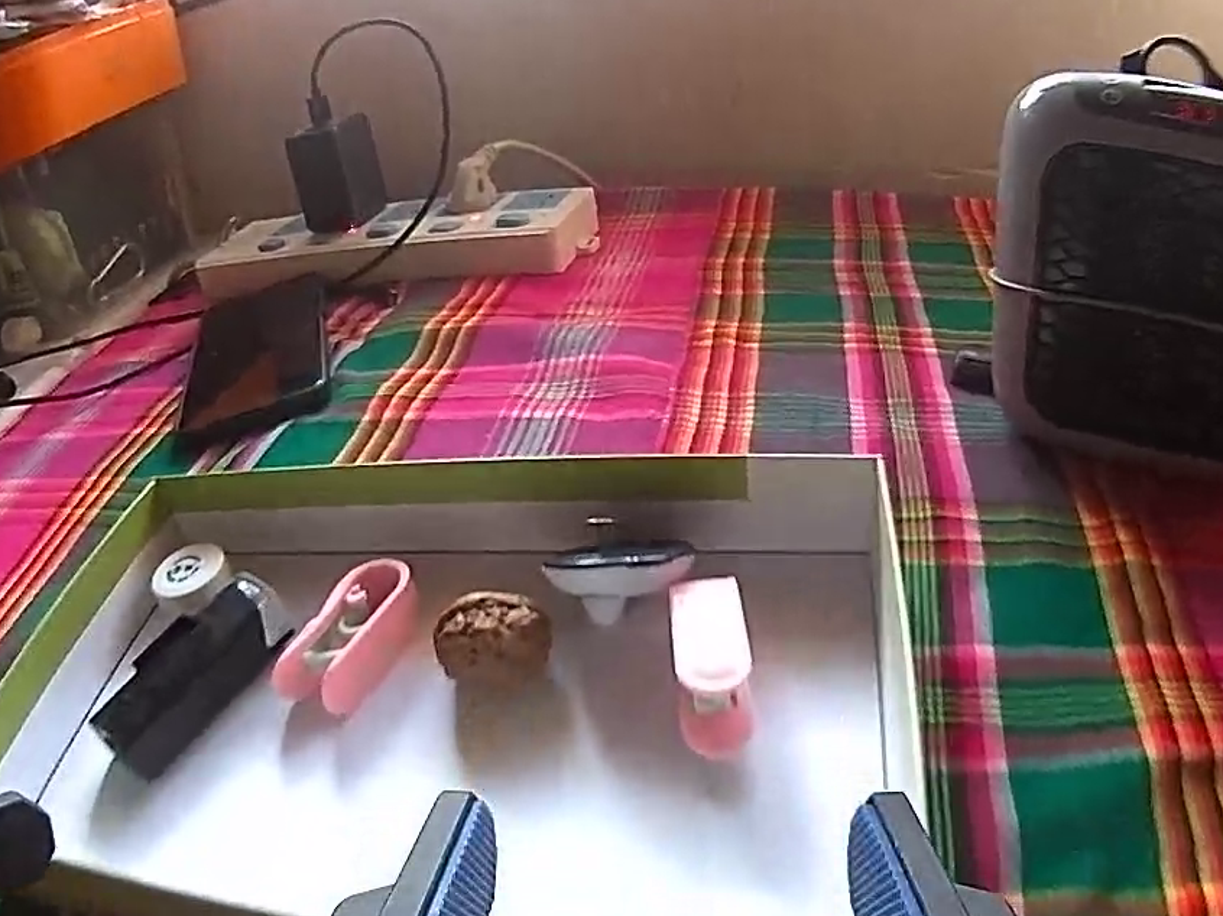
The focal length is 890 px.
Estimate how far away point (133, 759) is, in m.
0.205
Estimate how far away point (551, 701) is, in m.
0.229
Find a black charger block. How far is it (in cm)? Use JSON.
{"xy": [187, 685], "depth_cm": 22.0}
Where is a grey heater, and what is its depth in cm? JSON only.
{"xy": [1163, 273], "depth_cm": 23.0}
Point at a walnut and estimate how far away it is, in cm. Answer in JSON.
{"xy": [493, 634], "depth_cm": 21.9}
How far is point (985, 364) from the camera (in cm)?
32.9
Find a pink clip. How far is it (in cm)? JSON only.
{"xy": [346, 634], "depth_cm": 23.9}
